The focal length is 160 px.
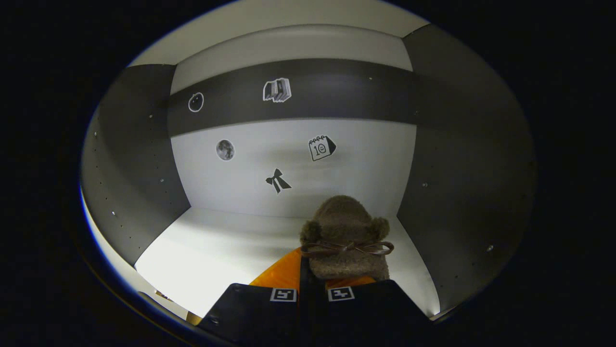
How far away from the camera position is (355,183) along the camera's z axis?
266 millimetres

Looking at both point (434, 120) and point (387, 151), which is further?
point (387, 151)

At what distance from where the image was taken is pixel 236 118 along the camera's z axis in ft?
0.745

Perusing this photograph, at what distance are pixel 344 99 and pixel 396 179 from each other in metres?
0.185

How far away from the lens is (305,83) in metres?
0.199

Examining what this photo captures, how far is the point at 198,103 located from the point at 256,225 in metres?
0.304

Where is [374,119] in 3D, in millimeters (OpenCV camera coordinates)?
(106, -105, 216)

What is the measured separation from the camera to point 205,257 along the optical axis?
18.4 centimetres

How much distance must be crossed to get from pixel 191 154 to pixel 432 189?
45.6 cm

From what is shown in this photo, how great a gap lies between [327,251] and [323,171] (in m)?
0.174

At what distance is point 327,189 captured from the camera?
27.4 cm

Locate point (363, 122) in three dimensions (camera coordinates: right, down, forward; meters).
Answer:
(0.086, -0.098, 0.221)

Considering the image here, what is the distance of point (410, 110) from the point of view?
200 millimetres

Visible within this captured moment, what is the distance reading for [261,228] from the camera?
0.901ft

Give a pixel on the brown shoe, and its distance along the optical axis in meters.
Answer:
(344, 241), 0.112 meters

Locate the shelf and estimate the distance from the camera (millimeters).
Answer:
(216, 246), 216 millimeters

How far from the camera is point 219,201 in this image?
1.004ft

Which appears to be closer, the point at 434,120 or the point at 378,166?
the point at 434,120

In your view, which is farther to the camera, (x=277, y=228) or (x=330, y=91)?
(x=277, y=228)
